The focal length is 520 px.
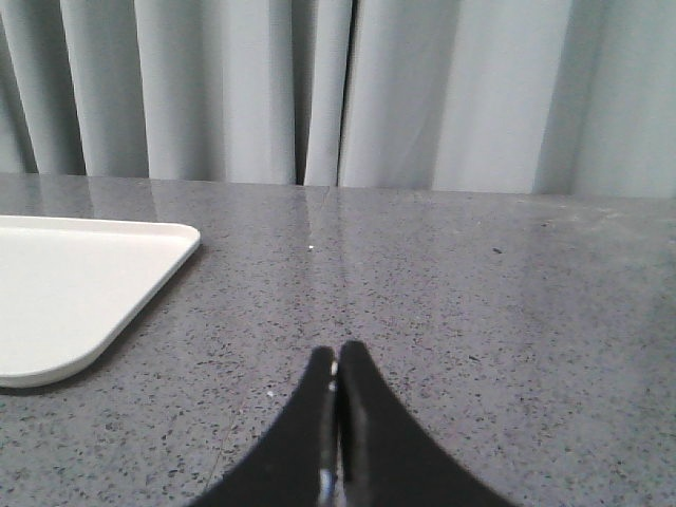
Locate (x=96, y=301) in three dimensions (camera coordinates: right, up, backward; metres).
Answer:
(-0.159, -0.040, -0.351)

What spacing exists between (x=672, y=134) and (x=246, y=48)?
1.638 ft

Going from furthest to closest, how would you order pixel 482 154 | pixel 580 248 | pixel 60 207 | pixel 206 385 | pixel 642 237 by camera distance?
pixel 482 154, pixel 60 207, pixel 642 237, pixel 580 248, pixel 206 385

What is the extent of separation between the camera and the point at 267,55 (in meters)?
0.593

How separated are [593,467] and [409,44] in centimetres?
49.2

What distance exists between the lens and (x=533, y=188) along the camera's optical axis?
2.067 ft

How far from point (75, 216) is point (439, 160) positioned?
428 mm

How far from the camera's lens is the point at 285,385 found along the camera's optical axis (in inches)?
10.76

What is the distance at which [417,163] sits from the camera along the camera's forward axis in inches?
26.21

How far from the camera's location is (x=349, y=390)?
9.1 centimetres

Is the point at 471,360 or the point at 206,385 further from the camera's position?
the point at 471,360

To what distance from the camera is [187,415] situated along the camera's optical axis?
0.820 feet

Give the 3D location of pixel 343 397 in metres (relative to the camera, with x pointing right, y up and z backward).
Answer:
(0.002, -0.027, -0.089)

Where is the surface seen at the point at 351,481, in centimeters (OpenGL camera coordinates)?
(0.2, -3.2, -7.0)

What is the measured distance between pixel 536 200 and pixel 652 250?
0.510ft

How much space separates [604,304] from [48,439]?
1.132ft

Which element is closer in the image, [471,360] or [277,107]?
[471,360]

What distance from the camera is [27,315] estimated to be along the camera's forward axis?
0.332 metres

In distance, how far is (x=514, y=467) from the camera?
0.225 meters

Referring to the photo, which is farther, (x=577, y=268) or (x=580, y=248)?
(x=580, y=248)

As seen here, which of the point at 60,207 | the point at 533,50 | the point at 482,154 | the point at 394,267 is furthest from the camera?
the point at 482,154

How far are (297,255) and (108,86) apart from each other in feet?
1.268

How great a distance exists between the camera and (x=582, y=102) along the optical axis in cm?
62.0
